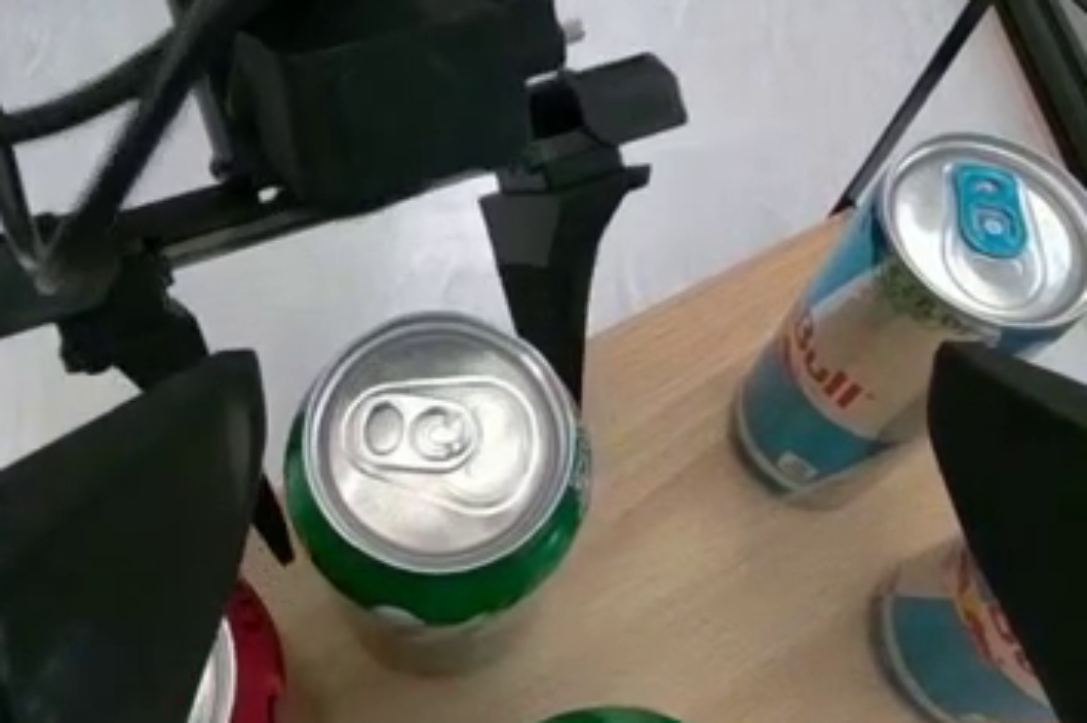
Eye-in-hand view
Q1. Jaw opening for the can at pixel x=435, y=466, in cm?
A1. 6.2 centimetres.

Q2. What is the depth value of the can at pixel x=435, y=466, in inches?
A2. 8.0 inches.

